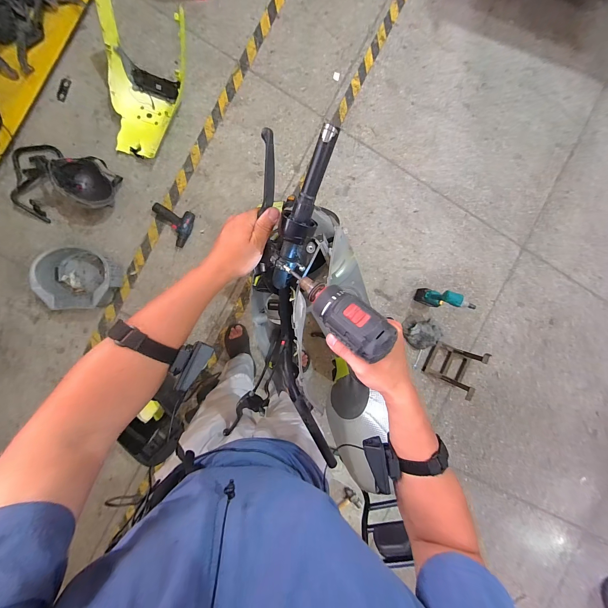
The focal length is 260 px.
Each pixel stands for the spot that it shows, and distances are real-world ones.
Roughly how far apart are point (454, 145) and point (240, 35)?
1.309 meters

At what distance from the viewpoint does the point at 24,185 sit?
124.7cm

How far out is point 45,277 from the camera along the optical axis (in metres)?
1.187

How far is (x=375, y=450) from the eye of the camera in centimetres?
37.6

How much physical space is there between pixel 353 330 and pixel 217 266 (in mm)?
211

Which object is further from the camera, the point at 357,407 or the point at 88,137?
the point at 88,137

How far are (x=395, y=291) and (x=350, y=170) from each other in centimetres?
74.1

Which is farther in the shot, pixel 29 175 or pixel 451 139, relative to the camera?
pixel 451 139

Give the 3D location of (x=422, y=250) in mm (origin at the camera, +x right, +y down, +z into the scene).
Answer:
(700, -319, 1565)

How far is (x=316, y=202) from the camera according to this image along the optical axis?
149.6 cm

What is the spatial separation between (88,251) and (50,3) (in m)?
1.047

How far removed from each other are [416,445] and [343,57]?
1859 millimetres

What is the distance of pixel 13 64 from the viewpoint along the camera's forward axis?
3.616 feet

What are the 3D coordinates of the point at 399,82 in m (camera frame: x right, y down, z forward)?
(0.535, -1.235, 1.474)

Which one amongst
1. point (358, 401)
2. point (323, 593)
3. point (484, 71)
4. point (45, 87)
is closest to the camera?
point (323, 593)

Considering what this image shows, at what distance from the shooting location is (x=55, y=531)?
209mm

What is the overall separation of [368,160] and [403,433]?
1498 mm

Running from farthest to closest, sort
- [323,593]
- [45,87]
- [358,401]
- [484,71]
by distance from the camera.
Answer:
[484,71] > [45,87] > [358,401] > [323,593]

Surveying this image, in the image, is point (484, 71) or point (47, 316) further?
point (484, 71)

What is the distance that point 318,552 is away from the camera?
10.78 inches

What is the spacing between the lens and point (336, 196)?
4.912 feet

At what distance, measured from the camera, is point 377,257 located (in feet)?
4.960

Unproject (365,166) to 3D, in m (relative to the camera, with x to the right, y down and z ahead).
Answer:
(0.343, -0.765, 1.474)
